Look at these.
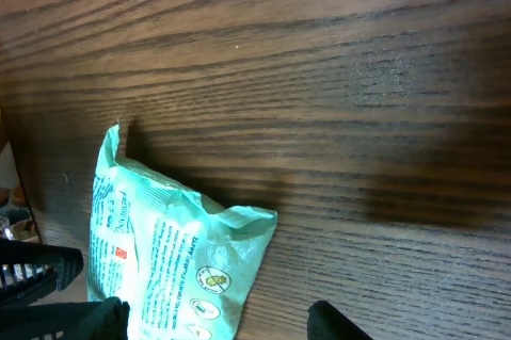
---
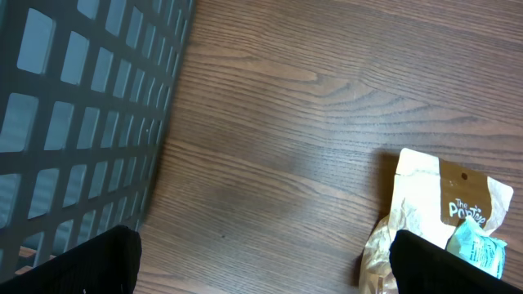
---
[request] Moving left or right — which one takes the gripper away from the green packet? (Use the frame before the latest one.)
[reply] Right.
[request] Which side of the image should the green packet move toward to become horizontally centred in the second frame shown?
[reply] Left.
